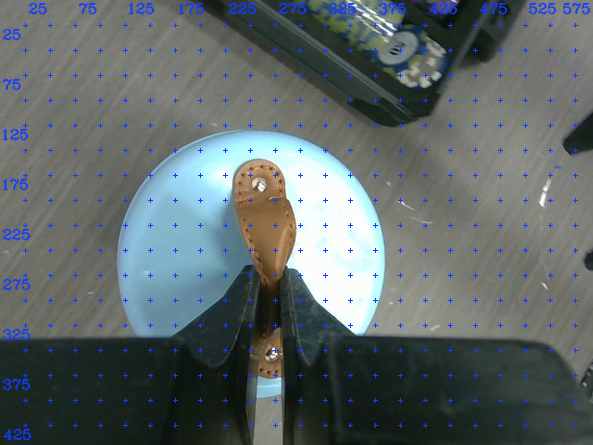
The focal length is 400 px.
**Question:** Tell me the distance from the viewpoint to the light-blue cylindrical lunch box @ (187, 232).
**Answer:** 5.7 inches

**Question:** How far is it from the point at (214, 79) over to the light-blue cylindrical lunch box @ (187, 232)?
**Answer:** 7.7 inches

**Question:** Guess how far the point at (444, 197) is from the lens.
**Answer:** 14.3 inches

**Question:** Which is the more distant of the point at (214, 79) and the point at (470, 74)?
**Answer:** The point at (470, 74)

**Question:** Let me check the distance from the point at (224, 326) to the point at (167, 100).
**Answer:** 9.8 inches

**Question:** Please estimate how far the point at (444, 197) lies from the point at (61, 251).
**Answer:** 12.4 inches

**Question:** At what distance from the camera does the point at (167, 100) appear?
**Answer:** 11.5 inches

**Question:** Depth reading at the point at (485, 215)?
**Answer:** 14.8 inches

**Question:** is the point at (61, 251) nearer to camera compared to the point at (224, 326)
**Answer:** No

